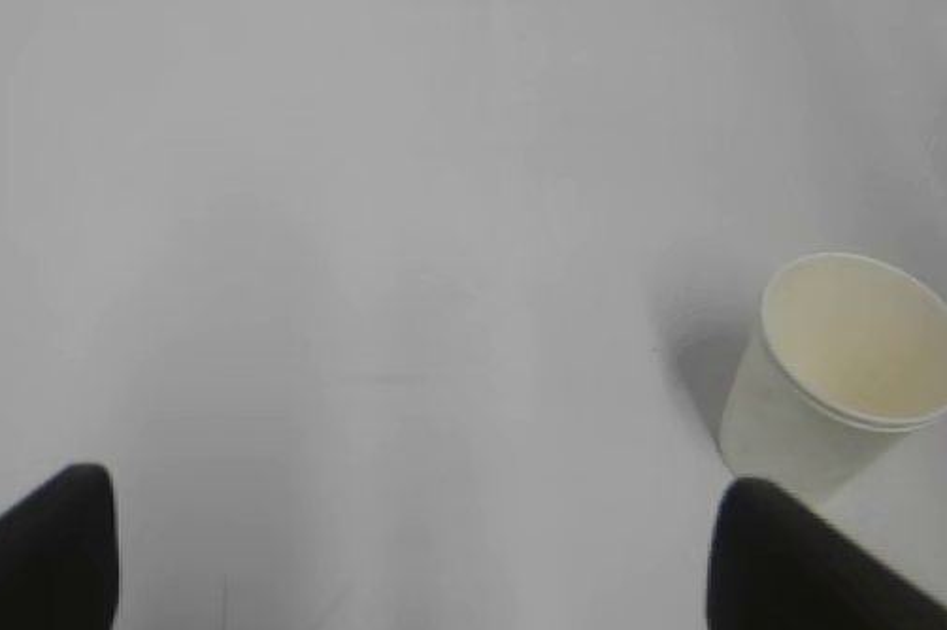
The separation between the fingertips and the cup measures 12.4 in.
